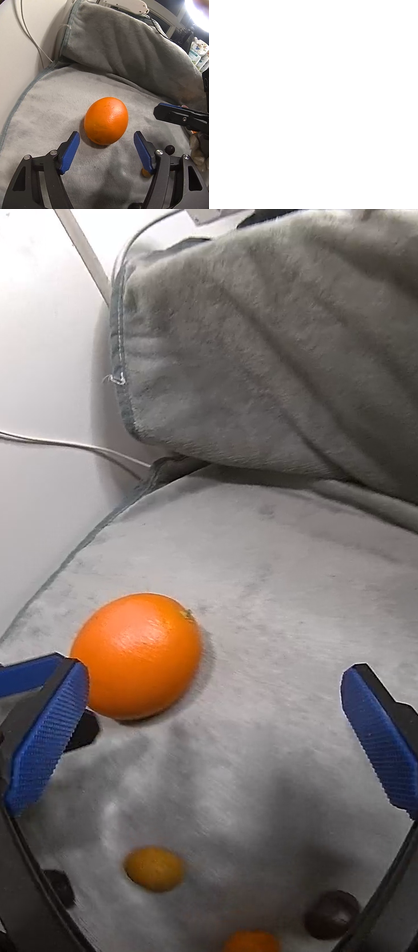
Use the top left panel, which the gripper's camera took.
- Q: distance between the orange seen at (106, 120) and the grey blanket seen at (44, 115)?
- The vector from the orange seen at (106, 120) to the grey blanket seen at (44, 115) has a length of 10.3 cm.
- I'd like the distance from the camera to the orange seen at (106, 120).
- The orange seen at (106, 120) is at a depth of 11.8 cm.
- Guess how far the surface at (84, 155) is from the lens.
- The distance from the camera to the surface at (84, 155) is 12.5 cm.
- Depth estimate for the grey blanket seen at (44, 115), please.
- The grey blanket seen at (44, 115) is at a depth of 14.1 cm.
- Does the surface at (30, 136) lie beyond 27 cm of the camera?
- nope
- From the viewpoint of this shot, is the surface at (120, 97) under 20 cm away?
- nope
